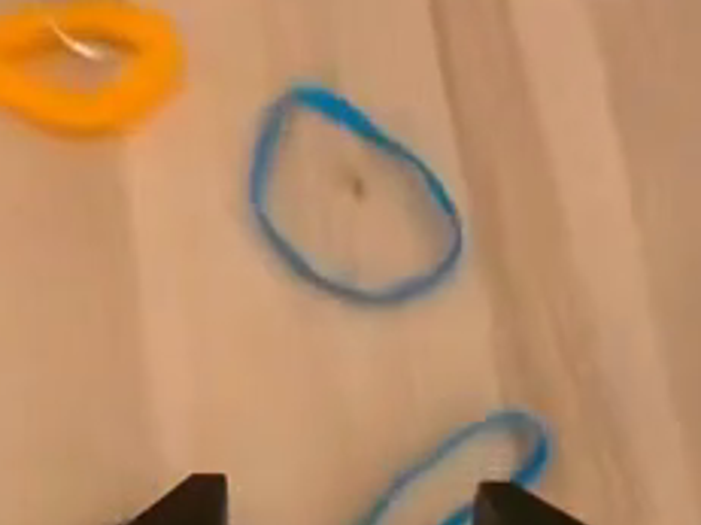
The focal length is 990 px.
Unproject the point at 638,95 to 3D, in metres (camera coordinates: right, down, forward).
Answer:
(0.083, -0.048, 0.300)

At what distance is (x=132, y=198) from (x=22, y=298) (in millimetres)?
42

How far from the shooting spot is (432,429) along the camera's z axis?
0.266 metres

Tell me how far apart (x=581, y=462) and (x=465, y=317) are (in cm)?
5.0

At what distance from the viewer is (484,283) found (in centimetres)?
27.9

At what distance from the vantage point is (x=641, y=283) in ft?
0.931

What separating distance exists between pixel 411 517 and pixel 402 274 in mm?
67

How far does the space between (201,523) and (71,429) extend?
0.180 meters

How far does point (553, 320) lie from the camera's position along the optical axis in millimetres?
278

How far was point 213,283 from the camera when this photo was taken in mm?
272

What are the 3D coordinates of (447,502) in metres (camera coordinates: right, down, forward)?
(0.025, 0.064, 0.261)

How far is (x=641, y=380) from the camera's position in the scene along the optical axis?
0.906ft

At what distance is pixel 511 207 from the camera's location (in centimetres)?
28.6

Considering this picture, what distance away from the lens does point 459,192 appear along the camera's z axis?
0.938 feet

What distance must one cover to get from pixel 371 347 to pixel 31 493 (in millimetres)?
100

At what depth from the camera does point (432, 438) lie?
26.6 cm

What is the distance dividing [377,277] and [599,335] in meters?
0.063

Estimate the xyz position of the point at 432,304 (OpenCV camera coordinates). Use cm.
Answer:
(2.2, 1.2, 27.6)
